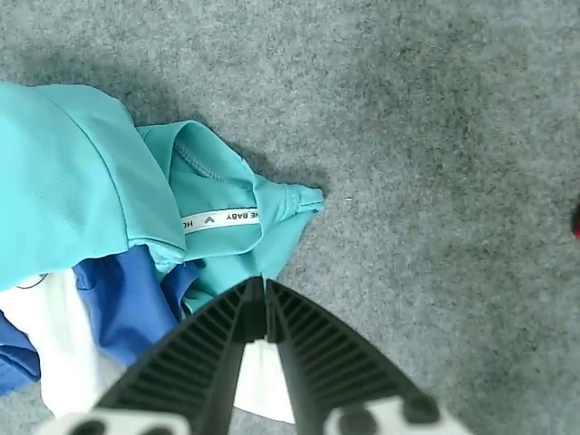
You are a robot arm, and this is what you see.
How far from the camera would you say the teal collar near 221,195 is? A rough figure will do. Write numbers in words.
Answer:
Two hundred forty-three millimetres
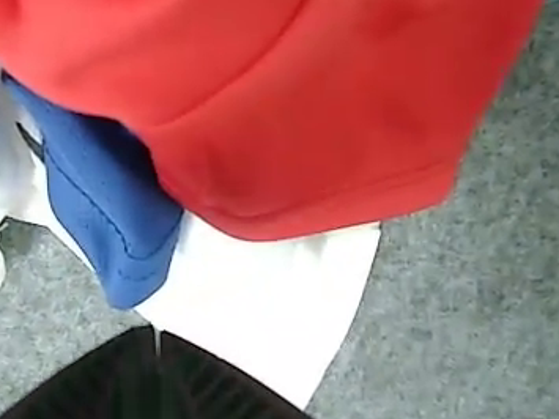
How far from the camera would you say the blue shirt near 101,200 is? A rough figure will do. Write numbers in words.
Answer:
One hundred forty-two millimetres
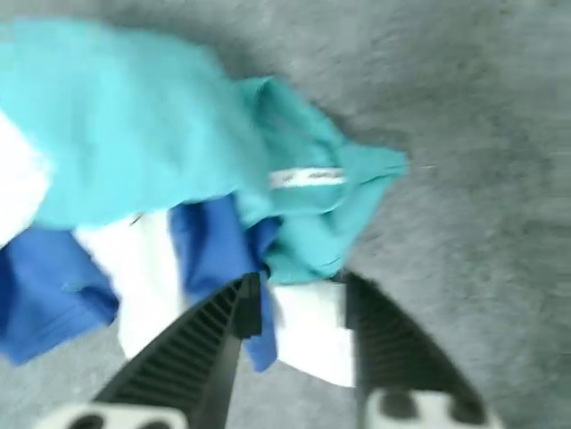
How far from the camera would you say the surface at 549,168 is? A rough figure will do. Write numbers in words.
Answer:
Two hundred thirty-six millimetres
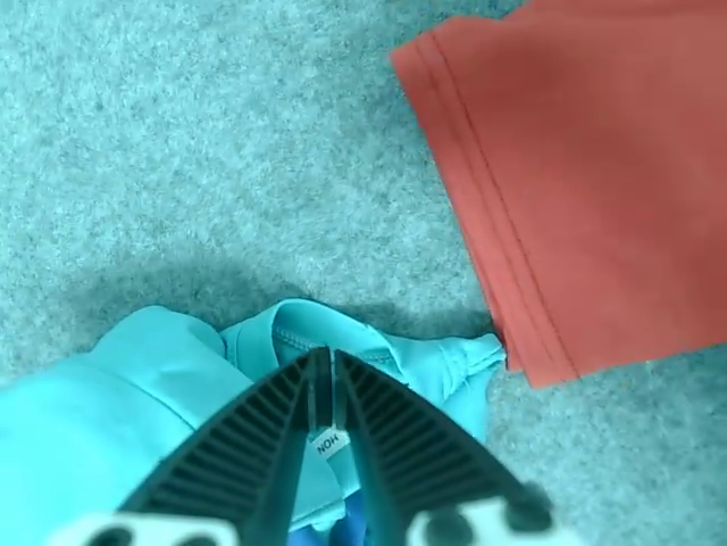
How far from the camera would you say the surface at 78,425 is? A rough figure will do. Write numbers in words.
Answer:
One hundred eighty-four millimetres
